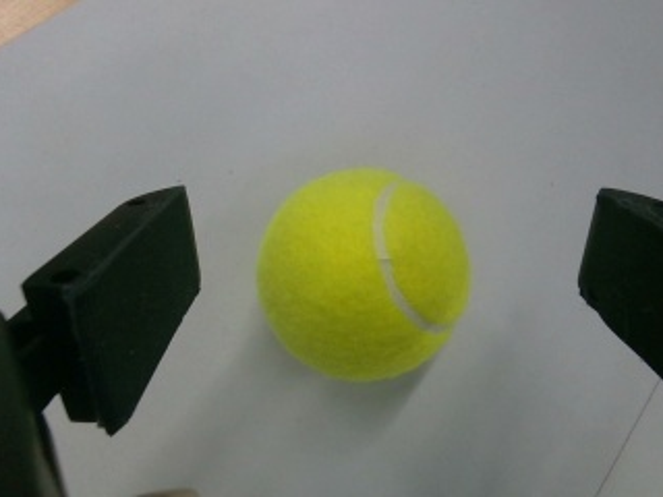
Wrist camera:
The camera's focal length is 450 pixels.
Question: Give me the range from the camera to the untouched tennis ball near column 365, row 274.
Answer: The depth of the untouched tennis ball near column 365, row 274 is 11.2cm.

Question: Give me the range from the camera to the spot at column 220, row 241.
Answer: The depth of the spot at column 220, row 241 is 17.7cm.

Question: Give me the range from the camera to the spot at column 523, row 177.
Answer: The depth of the spot at column 523, row 177 is 19.9cm.

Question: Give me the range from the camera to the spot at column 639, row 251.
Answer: The depth of the spot at column 639, row 251 is 7.7cm.

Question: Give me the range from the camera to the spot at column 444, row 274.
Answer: The depth of the spot at column 444, row 274 is 11.9cm.

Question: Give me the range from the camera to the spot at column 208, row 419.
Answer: The depth of the spot at column 208, row 419 is 15.6cm.

